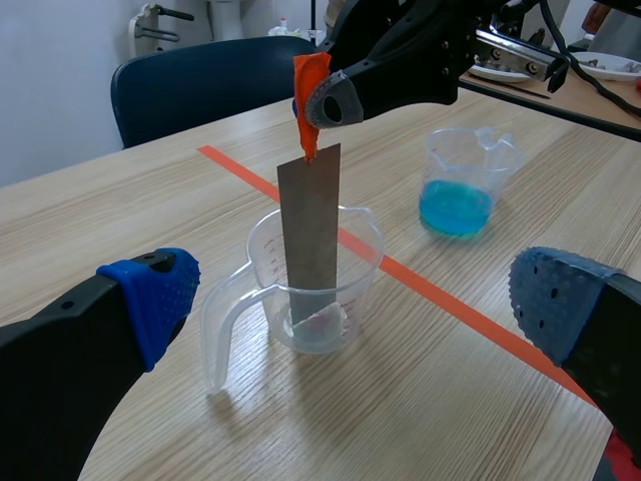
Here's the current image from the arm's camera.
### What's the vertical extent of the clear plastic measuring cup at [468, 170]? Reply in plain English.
It's 3 inches tall.

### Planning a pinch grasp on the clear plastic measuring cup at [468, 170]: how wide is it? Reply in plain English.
About 3 inches across.

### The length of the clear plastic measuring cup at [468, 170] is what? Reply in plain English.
I'd say 5 inches.

